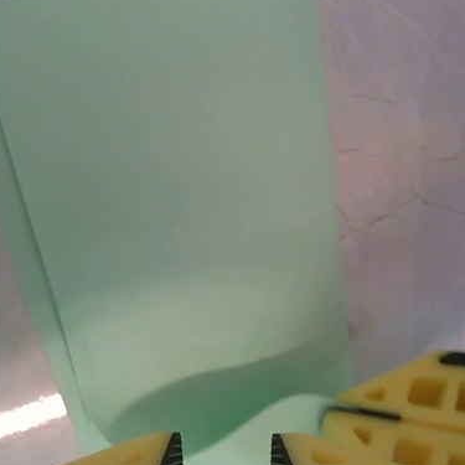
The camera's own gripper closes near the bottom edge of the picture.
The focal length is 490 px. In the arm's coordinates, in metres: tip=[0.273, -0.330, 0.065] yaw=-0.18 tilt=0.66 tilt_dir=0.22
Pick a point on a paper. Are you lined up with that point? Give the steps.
Paper: pixel (161, 109)
Where the gripper would land if lowered vertically: (125, 376)
Gap right in the image ≈ 0.012 m
Gap up in the image ≈ 0.068 m
Image right, in the arm's axes = (cos(yaw), sin(yaw)) = (cos(-0.18), sin(-0.18)) = (0.984, -0.179)
Image up, in the arm's axes = (-sin(yaw), cos(yaw)) = (0.179, 0.984)
Move = gap right * image right + gap up * image up = 0.012 * (0.984, -0.179) + 0.068 * (0.179, 0.984) = (0.024, 0.065) m
Target = tip + move = (0.273, -0.330) + (0.024, 0.065) = (0.297, -0.265) m
Distance to move = sqrt(0.024^2 + 0.065^2) = 0.069 m
Lined up (within 0.02 m)? 0.069 >= 0.02, so no
